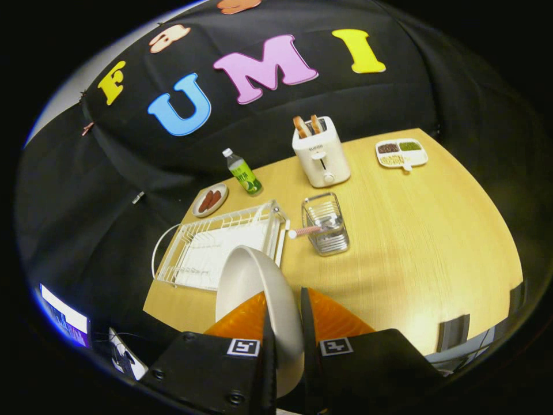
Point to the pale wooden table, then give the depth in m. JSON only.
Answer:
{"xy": [424, 242], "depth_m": 0.268}

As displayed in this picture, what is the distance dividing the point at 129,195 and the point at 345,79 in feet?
4.171

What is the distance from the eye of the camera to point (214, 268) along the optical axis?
0.466m

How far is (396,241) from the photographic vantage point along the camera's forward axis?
0.303 m

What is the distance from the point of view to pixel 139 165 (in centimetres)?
84.4

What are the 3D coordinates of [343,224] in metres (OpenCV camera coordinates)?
(0.122, 0.035, 0.327)

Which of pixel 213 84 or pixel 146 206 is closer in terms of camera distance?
pixel 213 84

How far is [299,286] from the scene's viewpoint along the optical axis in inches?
12.84

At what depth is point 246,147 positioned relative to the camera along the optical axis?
79.2cm

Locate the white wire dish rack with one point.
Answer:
(217, 242)

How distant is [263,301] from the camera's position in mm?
114

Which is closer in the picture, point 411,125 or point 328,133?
point 328,133

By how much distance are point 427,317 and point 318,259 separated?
253 millimetres

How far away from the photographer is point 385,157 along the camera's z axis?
0.481m

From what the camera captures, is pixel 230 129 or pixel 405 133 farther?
pixel 230 129

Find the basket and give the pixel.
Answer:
(326,225)

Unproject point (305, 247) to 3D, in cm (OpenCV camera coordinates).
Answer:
(6.3, 10.1, 40.2)

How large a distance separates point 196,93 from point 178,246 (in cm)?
71.8

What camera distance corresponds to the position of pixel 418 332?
0.152 meters

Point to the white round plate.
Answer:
(258, 289)

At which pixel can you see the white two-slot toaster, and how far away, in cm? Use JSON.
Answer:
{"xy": [321, 153], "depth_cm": 43.6}

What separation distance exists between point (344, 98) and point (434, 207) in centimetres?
59.5
